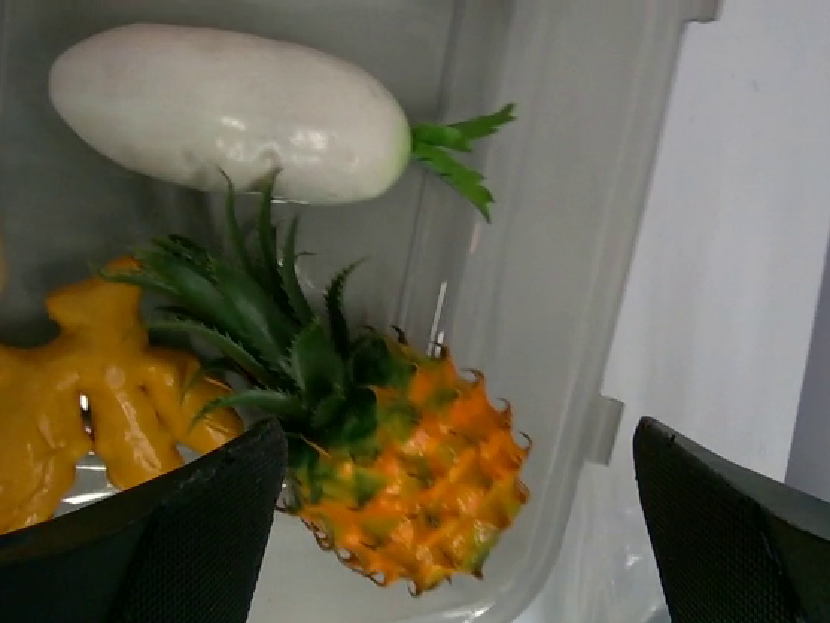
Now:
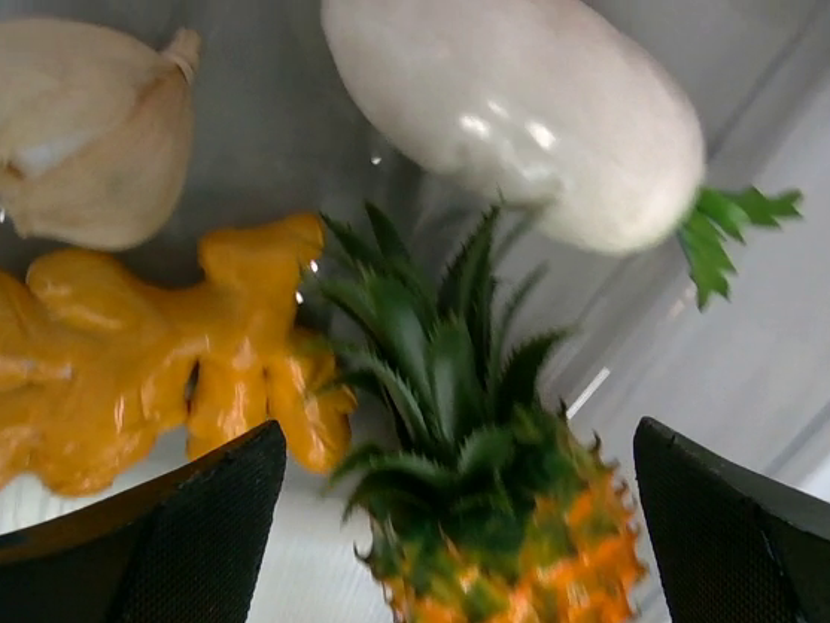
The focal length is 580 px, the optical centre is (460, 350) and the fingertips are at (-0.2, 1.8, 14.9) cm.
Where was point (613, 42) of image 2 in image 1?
[266, 48]
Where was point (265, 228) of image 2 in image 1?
[91, 278]
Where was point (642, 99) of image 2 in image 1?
[305, 77]
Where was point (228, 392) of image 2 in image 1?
[118, 411]
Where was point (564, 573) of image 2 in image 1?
[427, 442]
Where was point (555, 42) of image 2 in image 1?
[217, 61]
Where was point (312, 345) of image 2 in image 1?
[170, 353]
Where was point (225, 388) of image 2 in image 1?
[114, 408]
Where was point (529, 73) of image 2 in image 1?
[206, 86]
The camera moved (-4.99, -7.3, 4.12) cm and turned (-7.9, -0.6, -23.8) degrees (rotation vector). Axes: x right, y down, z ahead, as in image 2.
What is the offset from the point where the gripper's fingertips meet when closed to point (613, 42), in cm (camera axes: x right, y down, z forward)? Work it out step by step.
Same point in image 1: (266, 48)
Lens distortion: small
Without the rotation = (266, 48) rotated by (7.9, 0.6, 23.8) degrees = (423, -118)
Disparity in x = 423 − 613 = -190 px
Pixels from centre = 423 − 460 = -37 px
Depth = (focal length × move right − pixels from centre × move ahead) ÷ disparity = (580 × (-4.99) − (-37) × 4.12) ÷ (-190) = (-2894.2 − (-152.44)) ÷ (-190) = -2741.76 ÷ (-190) = 14.4 cm
Right of the camera = (x − centre x) × depth ÷ focal length = (613 − 460) × 14.4 ÷ 580 = 3.8 cm
Down from the camera = (y − centre y) × depth ÷ focal length = (42 − 350) × 14.4 ÷ 580 = -7.6 cm
From the fingertips = (right, down, depth) − fingertips = (3.8, -7.6, 14.4) − (-0.2, 1.8, 14.9) = (4.0, -9.4, -0.5) cm
Between the fingers? no
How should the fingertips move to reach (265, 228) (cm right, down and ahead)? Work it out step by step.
Same point in image 1: (91, 278)
Lens distortion: small
Without the rotation = (91, 278) rotated by (7.9, 0.6, 23.8) degrees = (162, 49)
Disparity in y = 49 − 228 = -179 px
Pixels from centre = 49 − 350 = -301 px
Depth = (focal length × move down − pixels from centre × move ahead) ÷ disparity = (580 × (-7.3) − (-301) × 4.12) ÷ (-179) = (-4234 − (-1240.12)) ÷ (-179) = -2993.88 ÷ (-179) = 16.7 cm
Right of the camera = (x − centre x) × depth ÷ focal length = (265 − 460) × 16.7 ÷ 580 = -5.6 cm
Down from the camera = (y − centre y) × depth ÷ focal length = (228 − 350) × 16.7 ÷ 580 = -3.5 cm
From the fingertips = (right, down, depth) − fingertips = (-5.6, -3.5, 16.7) − (-0.2, 1.8, 14.9) = (-5.4, -5.3, 1.8) cm
Between the fingers? no
